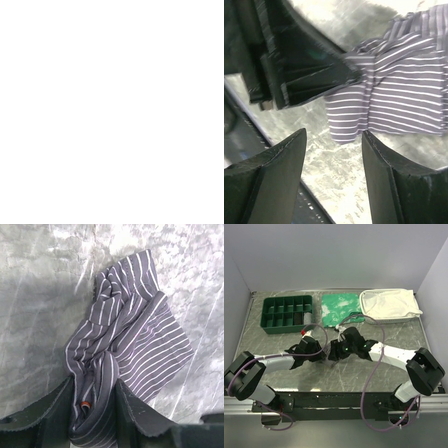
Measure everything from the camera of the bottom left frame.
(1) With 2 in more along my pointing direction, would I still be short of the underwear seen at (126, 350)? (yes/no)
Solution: No
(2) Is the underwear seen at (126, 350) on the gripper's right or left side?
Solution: Right
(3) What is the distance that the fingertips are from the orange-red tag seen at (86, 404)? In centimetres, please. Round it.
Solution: About 2 cm
